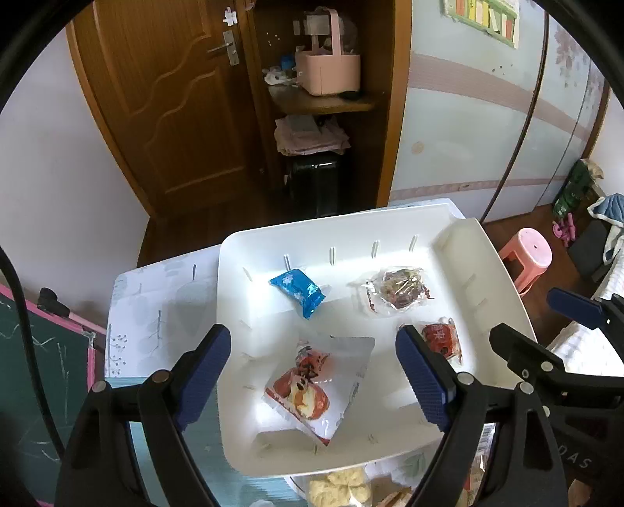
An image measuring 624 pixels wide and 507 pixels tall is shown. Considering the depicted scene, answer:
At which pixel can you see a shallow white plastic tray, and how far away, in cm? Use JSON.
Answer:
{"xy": [460, 242], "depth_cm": 28.5}

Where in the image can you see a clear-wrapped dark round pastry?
[398,291]

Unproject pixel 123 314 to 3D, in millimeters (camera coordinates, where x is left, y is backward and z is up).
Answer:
(310, -305, -82)

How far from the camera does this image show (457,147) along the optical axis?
709 mm

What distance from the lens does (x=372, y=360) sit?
0.256 m

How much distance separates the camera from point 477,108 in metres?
0.563

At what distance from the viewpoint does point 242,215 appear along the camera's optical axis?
133.3 centimetres

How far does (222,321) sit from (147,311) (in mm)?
201

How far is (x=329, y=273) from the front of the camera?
1.059 ft

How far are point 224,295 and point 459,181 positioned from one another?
3.488 feet

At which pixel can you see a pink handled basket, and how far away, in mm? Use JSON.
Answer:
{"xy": [328, 72], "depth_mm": 565}

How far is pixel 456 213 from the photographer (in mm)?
378

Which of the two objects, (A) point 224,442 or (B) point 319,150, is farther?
(B) point 319,150

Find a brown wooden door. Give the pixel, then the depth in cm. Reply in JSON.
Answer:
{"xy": [168, 98], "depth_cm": 80.9}

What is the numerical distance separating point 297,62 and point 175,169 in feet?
2.993

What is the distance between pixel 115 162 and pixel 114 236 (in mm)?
441

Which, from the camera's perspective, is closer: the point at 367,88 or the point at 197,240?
the point at 367,88

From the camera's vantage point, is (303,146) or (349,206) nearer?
(303,146)

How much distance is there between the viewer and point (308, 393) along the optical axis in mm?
199

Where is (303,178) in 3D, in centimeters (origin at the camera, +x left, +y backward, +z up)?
(2.8, -97.4, 36.6)

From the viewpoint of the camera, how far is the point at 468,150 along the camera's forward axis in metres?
0.728

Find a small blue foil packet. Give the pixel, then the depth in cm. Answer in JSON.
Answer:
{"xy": [298, 291], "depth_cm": 27.9}

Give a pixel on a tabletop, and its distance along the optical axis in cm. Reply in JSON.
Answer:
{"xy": [156, 312], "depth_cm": 30.6}
